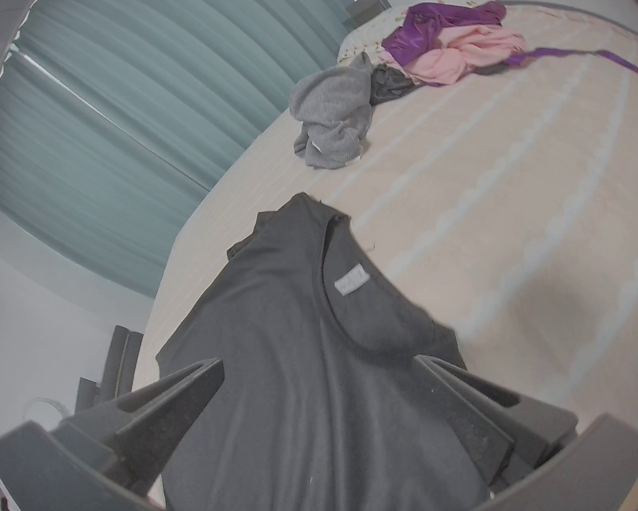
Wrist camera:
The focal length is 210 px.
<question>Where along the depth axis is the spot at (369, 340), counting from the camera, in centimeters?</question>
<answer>The spot at (369, 340) sits about 16.3 centimeters away.</answer>
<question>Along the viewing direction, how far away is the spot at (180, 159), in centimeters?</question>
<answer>124.0 centimeters from the camera.</answer>
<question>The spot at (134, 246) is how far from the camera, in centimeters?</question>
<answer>Roughly 156.5 centimeters from the viewpoint.</answer>
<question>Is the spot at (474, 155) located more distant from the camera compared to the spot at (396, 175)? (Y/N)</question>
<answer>N</answer>
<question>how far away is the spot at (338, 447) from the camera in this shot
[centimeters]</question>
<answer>I'd estimate 12.7 centimeters.</answer>
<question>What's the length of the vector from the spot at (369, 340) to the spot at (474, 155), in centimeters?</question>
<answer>My estimate is 21.5 centimeters.</answer>
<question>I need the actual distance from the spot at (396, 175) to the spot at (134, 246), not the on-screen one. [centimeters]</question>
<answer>About 229.2 centimeters.</answer>
